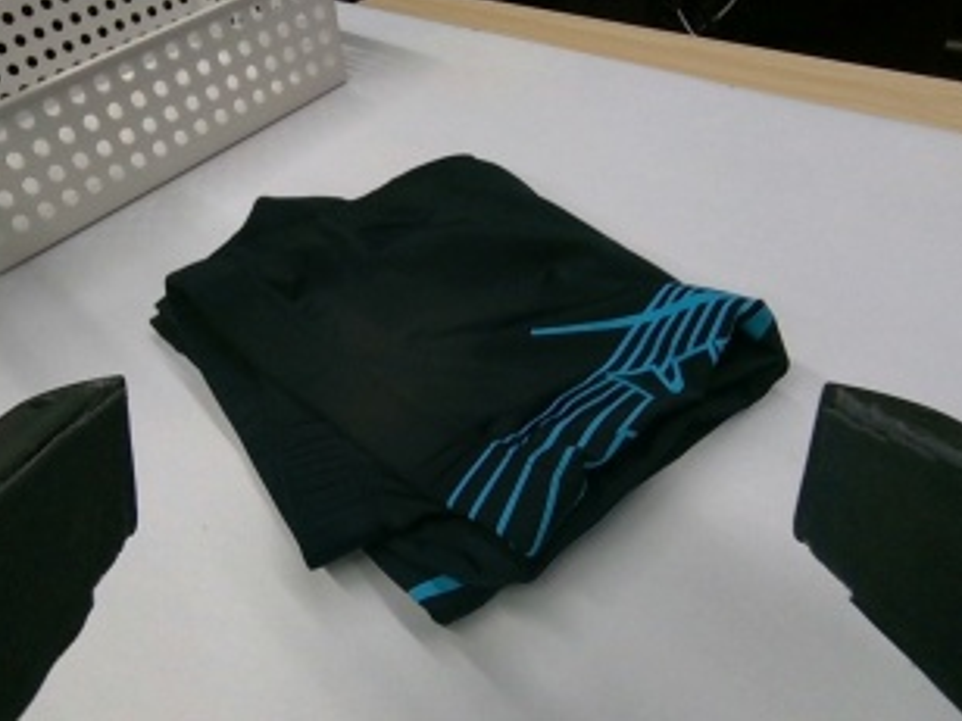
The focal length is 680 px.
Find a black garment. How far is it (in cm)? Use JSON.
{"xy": [463, 366], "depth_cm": 24.9}
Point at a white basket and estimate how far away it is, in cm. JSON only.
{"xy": [35, 107], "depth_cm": 34.7}
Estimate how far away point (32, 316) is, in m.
0.348
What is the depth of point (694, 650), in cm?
18.3
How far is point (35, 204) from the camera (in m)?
0.371
